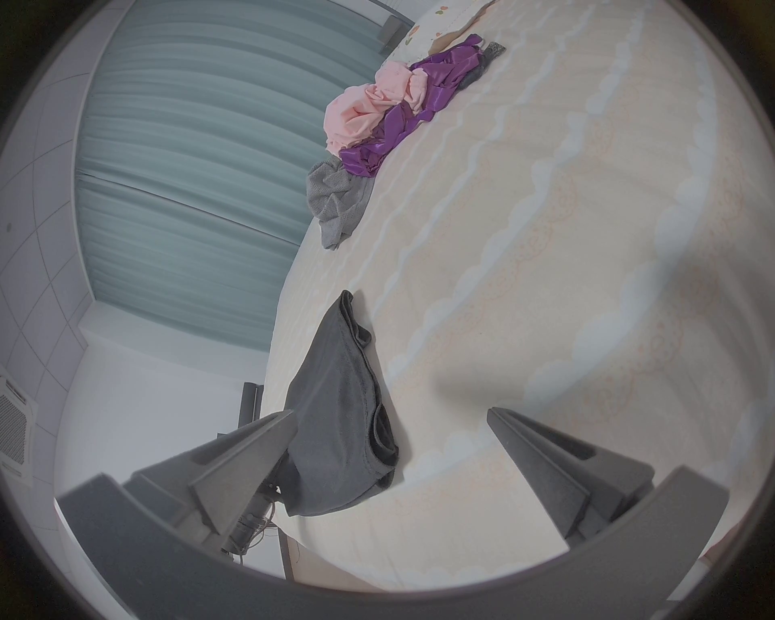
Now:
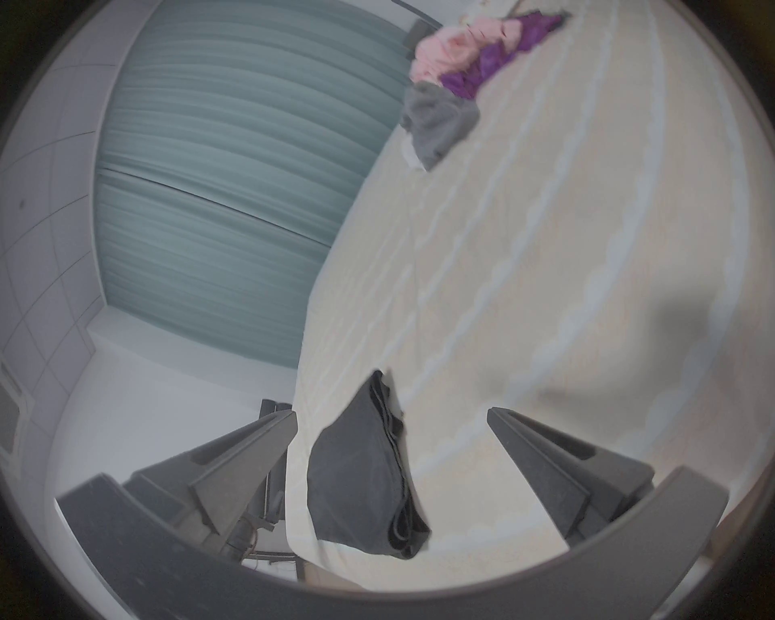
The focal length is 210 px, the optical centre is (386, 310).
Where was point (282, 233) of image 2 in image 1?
[253, 232]
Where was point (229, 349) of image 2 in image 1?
[211, 336]
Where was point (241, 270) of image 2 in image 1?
[217, 266]
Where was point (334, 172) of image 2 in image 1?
[301, 174]
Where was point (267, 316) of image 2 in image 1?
[245, 306]
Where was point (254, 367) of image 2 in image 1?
[235, 352]
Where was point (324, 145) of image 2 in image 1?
[290, 148]
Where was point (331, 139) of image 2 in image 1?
[296, 142]
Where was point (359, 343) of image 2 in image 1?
[287, 379]
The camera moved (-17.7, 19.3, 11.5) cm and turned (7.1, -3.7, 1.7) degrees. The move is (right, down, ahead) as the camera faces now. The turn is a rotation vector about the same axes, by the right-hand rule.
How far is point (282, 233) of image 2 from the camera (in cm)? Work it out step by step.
In image 1: (253, 232)
Lens distortion: too large to triangulate
Depth ≈ 145.4 cm
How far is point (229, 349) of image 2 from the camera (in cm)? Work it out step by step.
In image 1: (211, 336)
Lens distortion: too large to triangulate
Depth ≈ 202.6 cm
